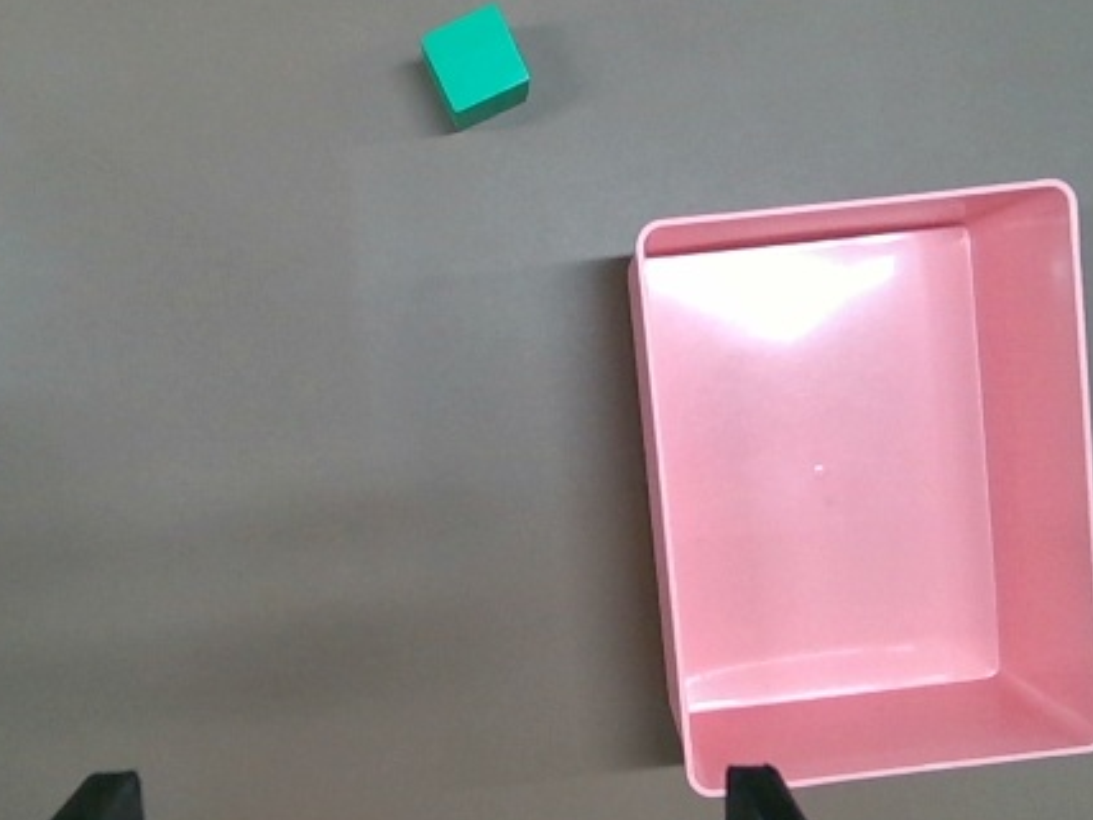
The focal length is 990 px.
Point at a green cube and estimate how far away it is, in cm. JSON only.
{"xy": [476, 62], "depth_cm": 57.5}
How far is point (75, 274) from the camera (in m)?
0.62
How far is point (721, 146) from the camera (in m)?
0.63
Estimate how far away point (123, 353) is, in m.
0.63
